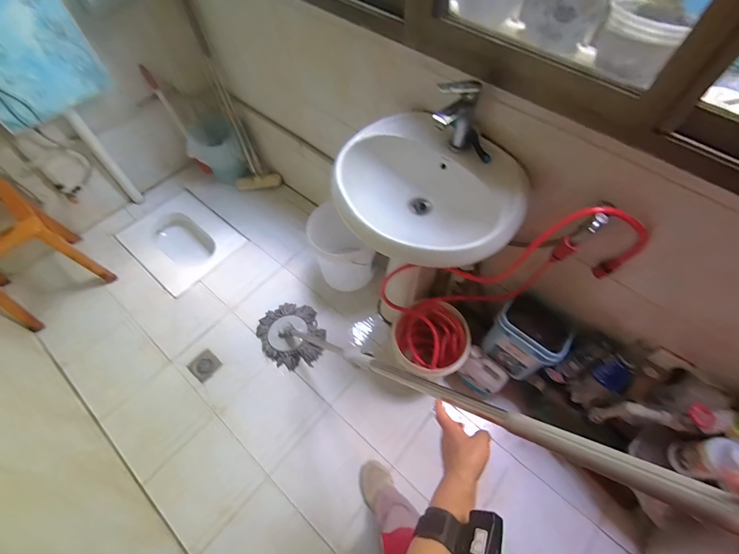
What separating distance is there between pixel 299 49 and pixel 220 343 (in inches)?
42.91

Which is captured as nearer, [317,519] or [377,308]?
[317,519]

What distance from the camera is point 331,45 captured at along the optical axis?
3.404 ft

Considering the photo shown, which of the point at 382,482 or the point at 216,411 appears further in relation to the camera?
the point at 216,411

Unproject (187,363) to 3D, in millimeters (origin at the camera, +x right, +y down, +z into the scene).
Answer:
(-699, 333, 1325)

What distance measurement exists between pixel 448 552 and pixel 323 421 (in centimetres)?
91.6

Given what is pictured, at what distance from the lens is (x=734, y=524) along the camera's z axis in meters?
0.29

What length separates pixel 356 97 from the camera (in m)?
1.11

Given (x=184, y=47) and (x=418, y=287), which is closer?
(x=418, y=287)

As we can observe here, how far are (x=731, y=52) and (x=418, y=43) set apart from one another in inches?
22.60

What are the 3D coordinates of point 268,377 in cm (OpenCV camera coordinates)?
(-38.4, 38.3, 131.2)

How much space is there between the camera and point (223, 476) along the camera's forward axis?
3.783 feet

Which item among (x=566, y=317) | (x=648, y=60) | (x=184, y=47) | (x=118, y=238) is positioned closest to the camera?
(x=648, y=60)

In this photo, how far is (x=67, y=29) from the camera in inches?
43.94

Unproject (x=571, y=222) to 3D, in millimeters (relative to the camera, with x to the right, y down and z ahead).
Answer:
(458, -124, 784)

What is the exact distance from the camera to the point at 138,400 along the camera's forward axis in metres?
1.25

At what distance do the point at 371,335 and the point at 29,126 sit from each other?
4.633 feet

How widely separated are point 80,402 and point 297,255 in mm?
934

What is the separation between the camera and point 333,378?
133.8 centimetres

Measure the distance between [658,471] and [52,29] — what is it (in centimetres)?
178.3

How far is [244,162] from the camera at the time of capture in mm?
1680

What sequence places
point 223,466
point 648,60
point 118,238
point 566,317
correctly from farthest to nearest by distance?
point 118,238 → point 223,466 → point 566,317 → point 648,60

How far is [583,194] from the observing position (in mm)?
798
